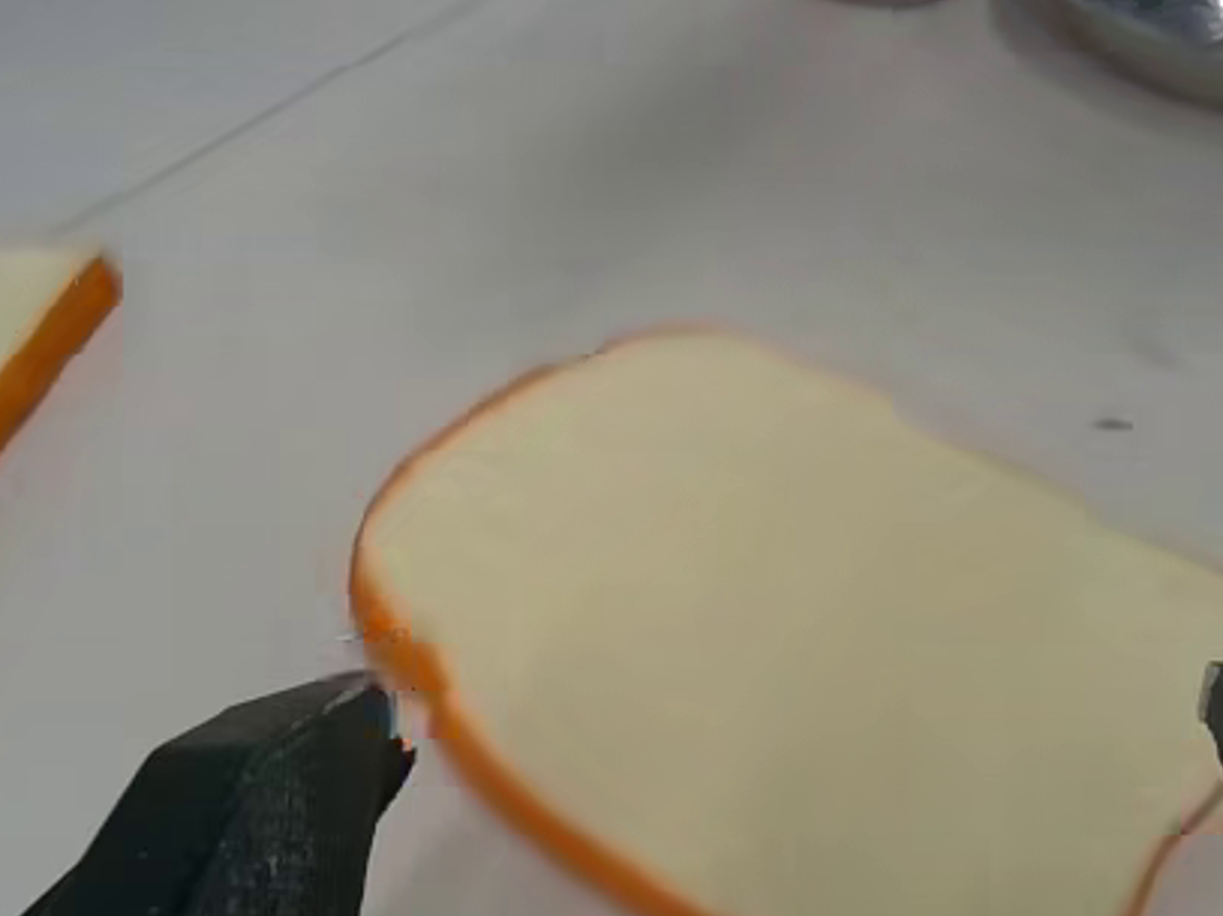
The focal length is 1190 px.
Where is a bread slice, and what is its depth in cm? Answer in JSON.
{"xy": [797, 668], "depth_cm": 18.0}
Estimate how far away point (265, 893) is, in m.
0.073
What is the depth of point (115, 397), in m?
0.231
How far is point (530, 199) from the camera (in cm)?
28.0
